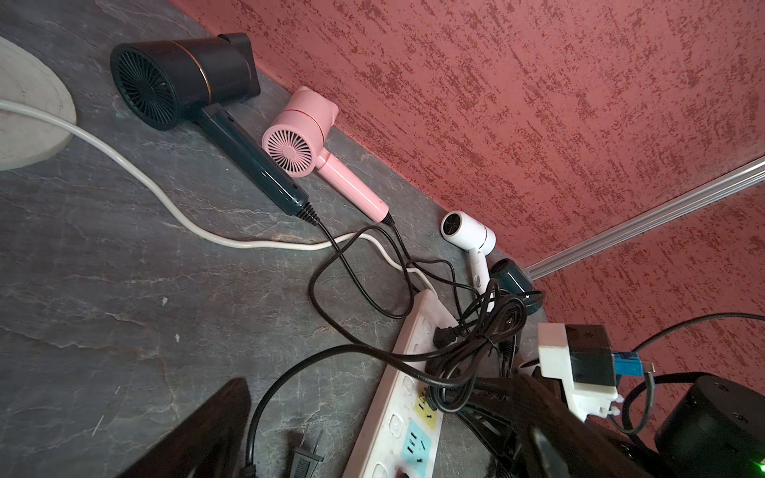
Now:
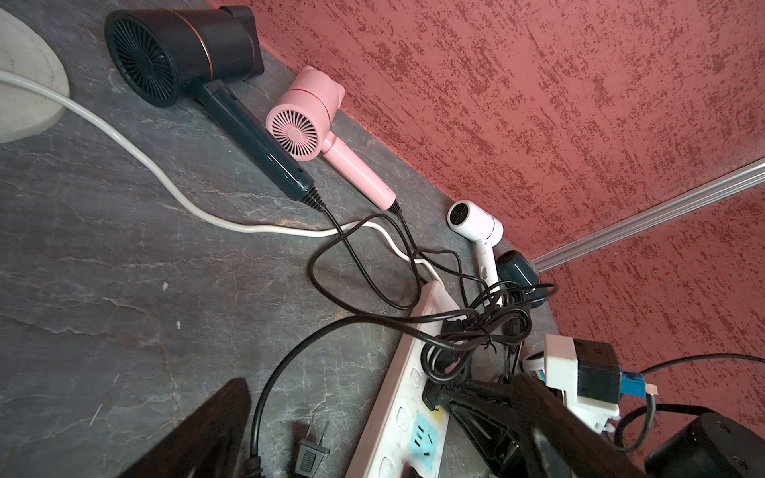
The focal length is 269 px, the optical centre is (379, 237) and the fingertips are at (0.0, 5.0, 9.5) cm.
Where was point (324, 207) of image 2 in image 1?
[318, 221]
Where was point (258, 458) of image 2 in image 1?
[253, 466]
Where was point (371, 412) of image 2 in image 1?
[365, 420]
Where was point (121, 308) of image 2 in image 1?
[123, 322]
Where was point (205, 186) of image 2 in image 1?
[204, 204]
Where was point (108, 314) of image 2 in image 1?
[111, 329]
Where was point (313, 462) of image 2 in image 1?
[307, 470]
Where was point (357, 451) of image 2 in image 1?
[351, 459]
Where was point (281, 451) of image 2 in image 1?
[276, 459]
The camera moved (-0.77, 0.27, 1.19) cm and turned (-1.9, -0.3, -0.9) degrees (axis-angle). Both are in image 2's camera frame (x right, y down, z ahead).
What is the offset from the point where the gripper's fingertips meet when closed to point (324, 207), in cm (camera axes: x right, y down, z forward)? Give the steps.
In image 1: (318, 221)
Lens distortion: small
Corrected for the turn = (318, 221) rotated by (1.9, 0.3, 0.9) degrees = (320, 211)
Parallax in x = 320 − 324 = -4 px, too small to triangulate
Depth ≈ 32.5 cm
Right of the camera ≈ -6.7 cm
Down from the camera ≈ -3.3 cm
Offset = (right, down, depth) − fingertips = (-6.7, -3.3, 32.5) − (0.0, 5.0, 9.5) = (-6.7, -8.3, 23.0) cm
Between the fingers? no
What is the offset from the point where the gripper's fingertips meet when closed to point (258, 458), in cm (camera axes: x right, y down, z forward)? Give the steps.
In image 1: (253, 466)
Lens distortion: small
Corrected for the turn = (253, 466) rotated by (1.9, 0.3, 0.9) degrees = (255, 449)
Parallax in y = 449 − 458 = -9 px, too small to triangulate
Depth ≈ 18.2 cm
Right of the camera ≈ -8.2 cm
Down from the camera ≈ 14.1 cm
Offset = (right, down, depth) − fingertips = (-8.2, 14.1, 18.2) − (0.0, 5.0, 9.5) = (-8.2, 9.1, 8.7) cm
Between the fingers? no
